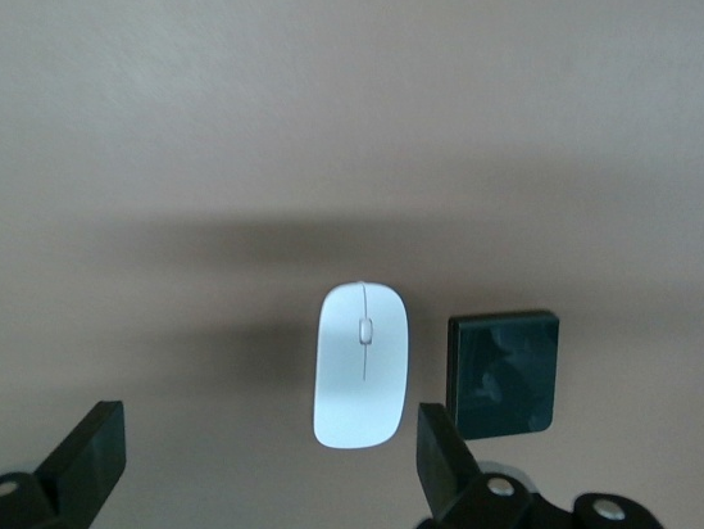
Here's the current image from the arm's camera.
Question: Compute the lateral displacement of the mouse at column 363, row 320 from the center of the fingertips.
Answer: right by 1.9 in

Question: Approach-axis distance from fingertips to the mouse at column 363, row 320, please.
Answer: 5.7 in

